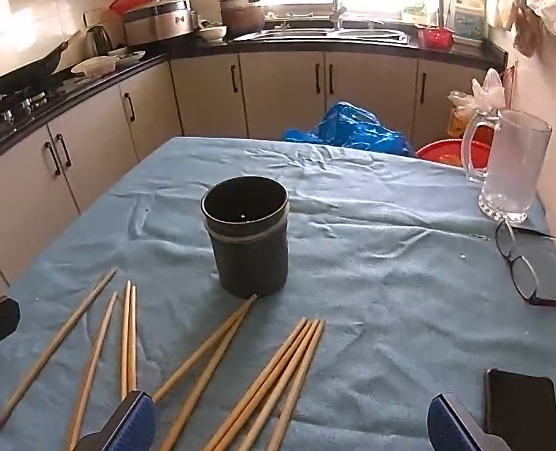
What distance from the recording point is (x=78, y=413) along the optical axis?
27.1 cm

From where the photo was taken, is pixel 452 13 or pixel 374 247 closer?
pixel 374 247

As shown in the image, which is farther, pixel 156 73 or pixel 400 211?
pixel 156 73

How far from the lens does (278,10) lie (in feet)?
6.194

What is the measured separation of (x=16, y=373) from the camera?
1.017 ft

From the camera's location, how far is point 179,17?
152.0 centimetres

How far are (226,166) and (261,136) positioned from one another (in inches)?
44.23

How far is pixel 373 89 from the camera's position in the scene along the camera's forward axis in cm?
141.2

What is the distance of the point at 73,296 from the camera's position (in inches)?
15.78

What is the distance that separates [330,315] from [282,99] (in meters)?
1.367

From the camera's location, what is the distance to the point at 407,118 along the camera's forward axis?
1424 millimetres

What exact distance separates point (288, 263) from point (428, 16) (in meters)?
1.776

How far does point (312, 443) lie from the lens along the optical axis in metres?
0.251

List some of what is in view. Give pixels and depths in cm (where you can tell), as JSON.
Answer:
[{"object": "glass mug", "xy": [513, 169]}, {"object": "blue tablecloth", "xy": [378, 267], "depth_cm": 40.8}, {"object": "black phone", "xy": [523, 408], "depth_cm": 24.3}, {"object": "dark round utensil holder", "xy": [247, 242], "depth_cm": 33.5}]

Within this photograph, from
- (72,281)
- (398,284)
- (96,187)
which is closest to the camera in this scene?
(398,284)

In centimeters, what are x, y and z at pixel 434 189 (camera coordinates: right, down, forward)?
(23.5, -6.1, 54.0)

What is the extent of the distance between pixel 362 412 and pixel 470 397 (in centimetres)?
9.8

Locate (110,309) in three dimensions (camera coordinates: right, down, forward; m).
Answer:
(-0.184, 0.086, 0.377)
